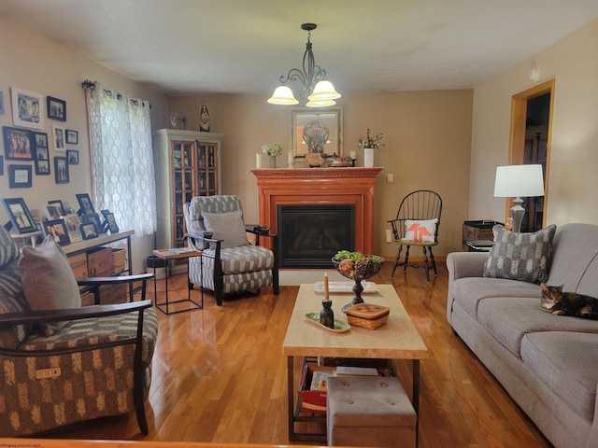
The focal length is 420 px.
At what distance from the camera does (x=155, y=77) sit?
15.9 feet

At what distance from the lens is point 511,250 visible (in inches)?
118

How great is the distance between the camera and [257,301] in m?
4.17

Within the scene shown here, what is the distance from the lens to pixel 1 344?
71.9 inches

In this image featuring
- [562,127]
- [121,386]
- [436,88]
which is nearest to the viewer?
[121,386]

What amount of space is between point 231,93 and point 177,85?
31.5 inches

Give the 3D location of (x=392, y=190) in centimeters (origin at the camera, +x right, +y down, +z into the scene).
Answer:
(132, -47, 586)

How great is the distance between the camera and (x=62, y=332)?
2012mm

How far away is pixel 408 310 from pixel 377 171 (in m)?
2.06

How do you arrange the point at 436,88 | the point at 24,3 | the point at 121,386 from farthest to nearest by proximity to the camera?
the point at 436,88
the point at 24,3
the point at 121,386

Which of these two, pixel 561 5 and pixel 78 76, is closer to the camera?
pixel 561 5

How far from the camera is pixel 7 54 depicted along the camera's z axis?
10.0 feet

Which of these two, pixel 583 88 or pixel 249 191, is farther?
pixel 249 191

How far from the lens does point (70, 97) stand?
3824mm

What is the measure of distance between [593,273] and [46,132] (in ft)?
13.5

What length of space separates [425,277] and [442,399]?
2.90 m

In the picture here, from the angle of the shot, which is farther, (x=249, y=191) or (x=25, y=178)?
(x=249, y=191)

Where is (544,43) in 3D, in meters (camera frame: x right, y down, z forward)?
(2.13, -1.57, 3.63)

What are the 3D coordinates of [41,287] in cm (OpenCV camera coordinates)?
(-120, 29, 195)

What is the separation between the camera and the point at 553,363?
1809mm

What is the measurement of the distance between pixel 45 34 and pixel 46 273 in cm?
240

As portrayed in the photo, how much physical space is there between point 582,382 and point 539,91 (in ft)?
10.5

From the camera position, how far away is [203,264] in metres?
4.24
